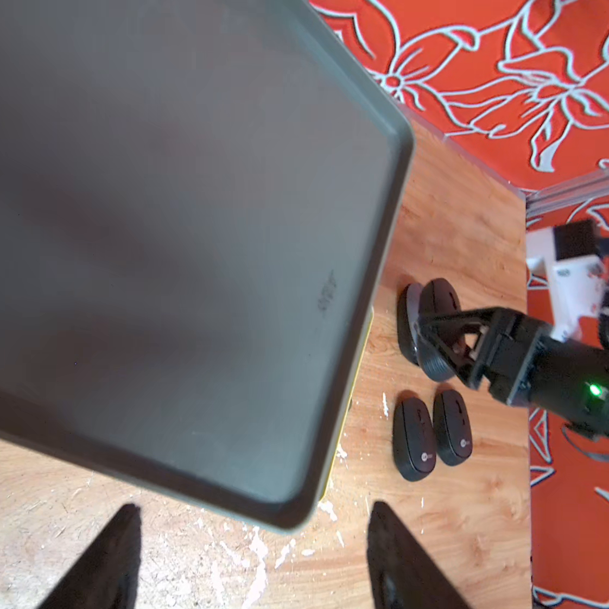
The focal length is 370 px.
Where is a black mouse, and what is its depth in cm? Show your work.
Pixel: (412, 426)
Edges: (393, 439), (435, 439)
Size in pixels = 435 - 393 = 42 px
Actual size: about 5.6 cm
Depth = focal length * actual size / size in pixels = 370 * 5.6 / 42 = 49.3 cm
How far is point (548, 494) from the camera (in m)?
0.673
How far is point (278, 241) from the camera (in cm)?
15.5
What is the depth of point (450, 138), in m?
0.637
